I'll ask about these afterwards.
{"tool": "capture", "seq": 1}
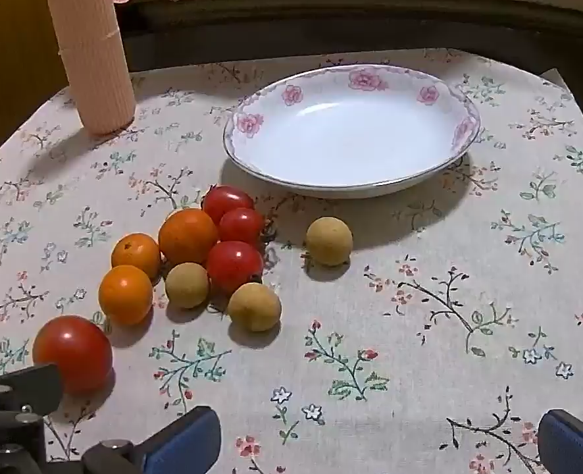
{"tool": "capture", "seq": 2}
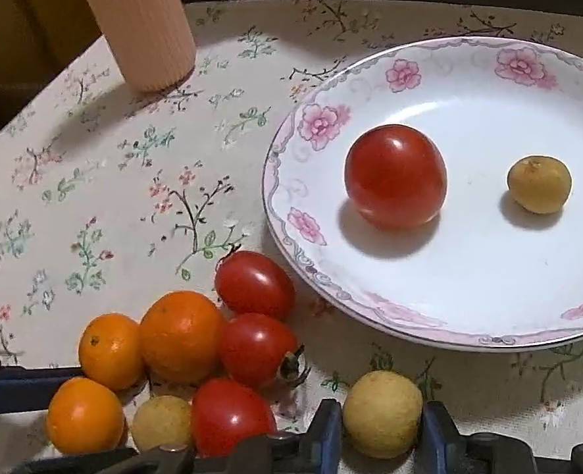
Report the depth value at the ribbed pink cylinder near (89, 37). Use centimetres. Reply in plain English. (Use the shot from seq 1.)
That's 39.3 centimetres.
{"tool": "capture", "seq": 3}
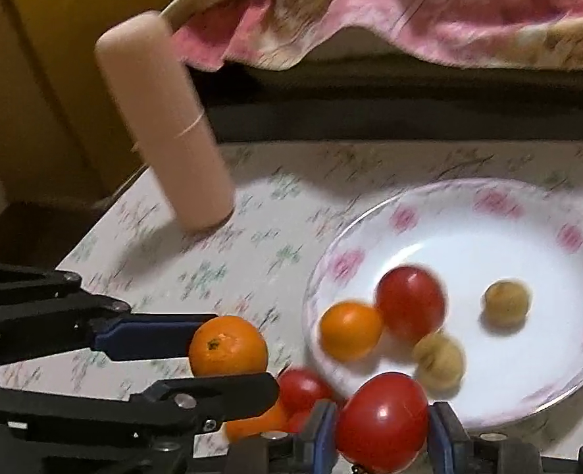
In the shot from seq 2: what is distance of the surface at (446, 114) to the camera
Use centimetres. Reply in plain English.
About 24.2 centimetres from the camera.
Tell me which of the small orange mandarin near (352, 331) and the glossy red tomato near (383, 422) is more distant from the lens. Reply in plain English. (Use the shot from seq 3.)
Farther: the small orange mandarin
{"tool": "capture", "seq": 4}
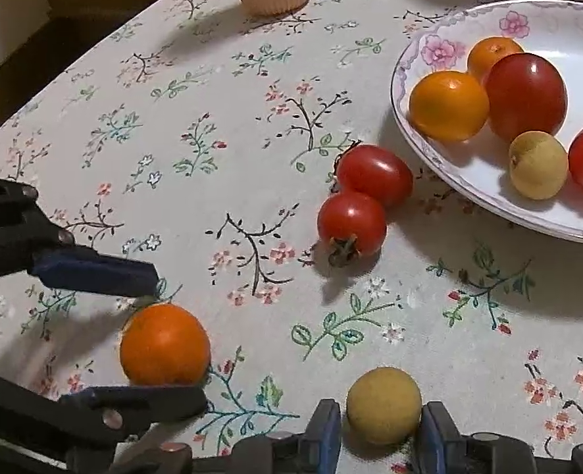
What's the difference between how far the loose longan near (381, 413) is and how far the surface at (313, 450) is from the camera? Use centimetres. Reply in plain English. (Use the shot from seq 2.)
Around 2.9 centimetres deeper.
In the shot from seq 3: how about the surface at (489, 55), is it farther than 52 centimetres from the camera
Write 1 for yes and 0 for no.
0
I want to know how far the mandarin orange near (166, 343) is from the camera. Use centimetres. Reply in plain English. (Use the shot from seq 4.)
Somewhere near 17.7 centimetres.
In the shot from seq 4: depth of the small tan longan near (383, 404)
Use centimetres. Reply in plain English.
Approximately 13.8 centimetres.
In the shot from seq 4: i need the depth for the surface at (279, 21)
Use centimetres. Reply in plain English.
Approximately 35.2 centimetres.
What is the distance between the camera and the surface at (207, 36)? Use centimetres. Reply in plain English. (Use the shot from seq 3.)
Approximately 45.4 centimetres.
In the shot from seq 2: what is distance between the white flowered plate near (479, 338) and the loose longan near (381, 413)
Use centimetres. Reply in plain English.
approx 3.8 centimetres
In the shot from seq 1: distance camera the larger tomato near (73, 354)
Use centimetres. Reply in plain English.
About 22.4 centimetres.
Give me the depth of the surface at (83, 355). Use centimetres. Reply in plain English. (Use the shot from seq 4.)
It's 21.8 centimetres away.
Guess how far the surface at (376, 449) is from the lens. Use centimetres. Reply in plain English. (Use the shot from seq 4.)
Approximately 16.0 centimetres.
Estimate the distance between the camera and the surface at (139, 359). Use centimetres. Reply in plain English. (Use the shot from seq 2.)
The surface at (139, 359) sits about 19.5 centimetres away.
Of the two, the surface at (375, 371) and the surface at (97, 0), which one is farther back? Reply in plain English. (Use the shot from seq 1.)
The surface at (97, 0) is more distant.
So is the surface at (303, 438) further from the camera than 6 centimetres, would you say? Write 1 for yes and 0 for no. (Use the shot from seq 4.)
1
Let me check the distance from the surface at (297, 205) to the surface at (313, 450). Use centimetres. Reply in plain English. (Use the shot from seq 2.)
Around 12.0 centimetres, point to point.
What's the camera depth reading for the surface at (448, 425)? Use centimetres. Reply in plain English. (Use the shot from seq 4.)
The camera is 11.4 centimetres from the surface at (448, 425).
